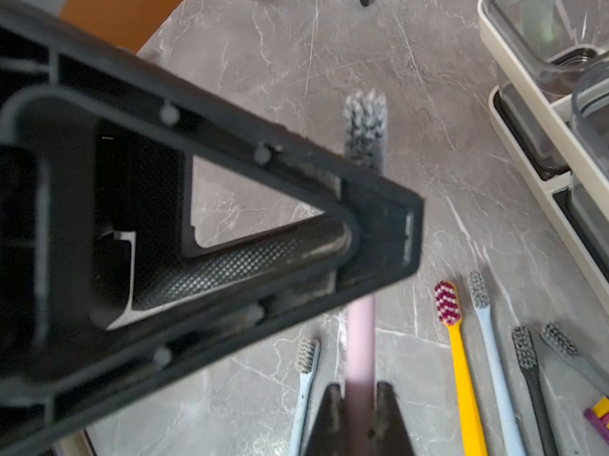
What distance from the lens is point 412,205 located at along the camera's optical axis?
0.07 m

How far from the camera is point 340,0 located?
0.39 meters

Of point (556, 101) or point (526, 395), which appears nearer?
point (556, 101)

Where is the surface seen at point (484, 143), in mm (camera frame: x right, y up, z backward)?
(128, 56, -268)

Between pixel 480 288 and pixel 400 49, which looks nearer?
pixel 480 288

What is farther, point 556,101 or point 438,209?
point 438,209

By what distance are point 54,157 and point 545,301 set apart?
240mm

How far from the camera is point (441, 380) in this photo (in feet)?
0.78

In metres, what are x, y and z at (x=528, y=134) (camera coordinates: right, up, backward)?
(0.144, 0.056, -0.238)

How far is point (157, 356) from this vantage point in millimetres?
70

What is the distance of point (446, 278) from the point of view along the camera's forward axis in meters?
0.25

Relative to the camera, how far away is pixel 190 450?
0.30 m

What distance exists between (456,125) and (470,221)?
72mm

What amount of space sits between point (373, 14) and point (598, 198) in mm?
280

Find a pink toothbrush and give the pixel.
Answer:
(360, 347)

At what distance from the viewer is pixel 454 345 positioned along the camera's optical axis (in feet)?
0.77

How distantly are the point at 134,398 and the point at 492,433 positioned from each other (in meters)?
0.21

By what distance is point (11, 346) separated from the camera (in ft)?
0.23
